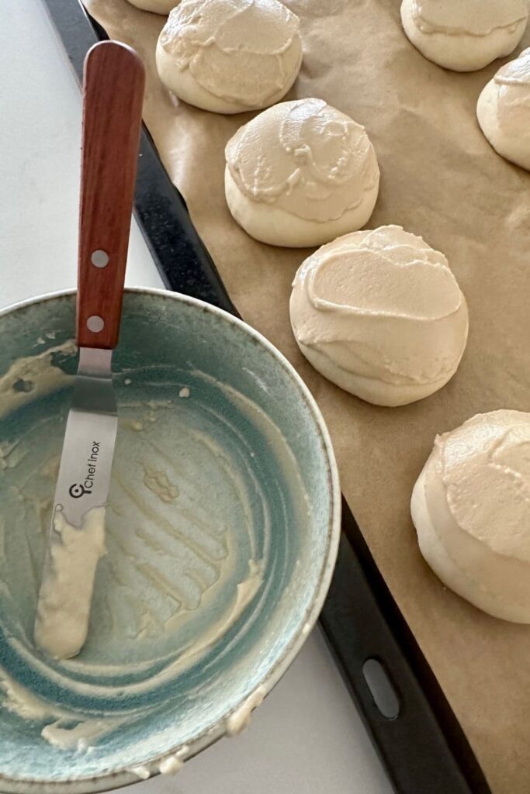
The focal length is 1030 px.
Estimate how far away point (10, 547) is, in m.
0.36
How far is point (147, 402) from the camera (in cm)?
39.3
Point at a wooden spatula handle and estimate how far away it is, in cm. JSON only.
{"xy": [107, 187], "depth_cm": 33.2}
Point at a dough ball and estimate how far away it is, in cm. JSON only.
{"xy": [381, 316], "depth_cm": 44.0}
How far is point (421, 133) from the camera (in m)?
0.54
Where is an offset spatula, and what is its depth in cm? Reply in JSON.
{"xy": [92, 341], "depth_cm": 35.5}
